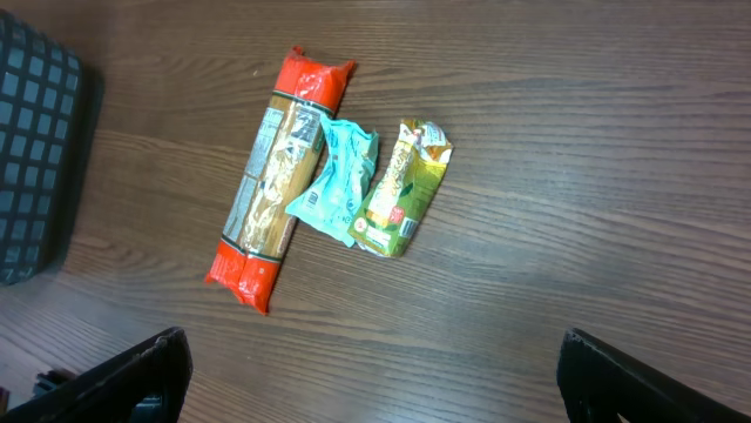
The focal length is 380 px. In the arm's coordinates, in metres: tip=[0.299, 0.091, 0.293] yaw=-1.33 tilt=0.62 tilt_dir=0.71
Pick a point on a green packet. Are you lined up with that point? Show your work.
Green packet: at (394, 205)
Going straight down, the gripper lands at: (466, 277)
Offset right in the picture: about -0.062 m
Offset up in the picture: about 0.070 m
Picture right, in the arm's axes = (cos(yaw), sin(yaw)) = (cos(-1.33), sin(-1.33)) = (0.238, -0.971)
Picture up, in the arm's axes = (-sin(yaw), cos(yaw)) = (0.971, 0.238)
Move = offset right * picture right + offset up * picture up = -0.062 * (0.238, -0.971) + 0.070 * (0.971, 0.238) = (0.053, 0.077) m
Target = tip + move = (0.299, 0.091) + (0.053, 0.077) = (0.352, 0.168) m
Distance to move = sqrt(0.053^2 + 0.077^2) = 0.093 m
Lined up (within 0.02 m)? 0.093 >= 0.02, so no
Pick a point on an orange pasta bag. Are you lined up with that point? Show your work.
Orange pasta bag: at (311, 82)
Going straight down, the gripper lands at: (466, 277)
Offset right in the picture: about -0.163 m
Offset up in the picture: about 0.214 m
Picture right, in the arm's axes = (cos(yaw), sin(yaw)) = (cos(-1.33), sin(-1.33)) = (0.238, -0.971)
Picture up, in the arm's axes = (-sin(yaw), cos(yaw)) = (0.971, 0.238)
Move = offset right * picture right + offset up * picture up = -0.163 * (0.238, -0.971) + 0.214 * (0.971, 0.238) = (0.169, 0.209) m
Target = tip + move = (0.299, 0.091) + (0.169, 0.209) = (0.468, 0.300) m
Distance to move = sqrt(0.169^2 + 0.209^2) = 0.269 m
Lined up (within 0.02 m)? 0.269 >= 0.02, so no
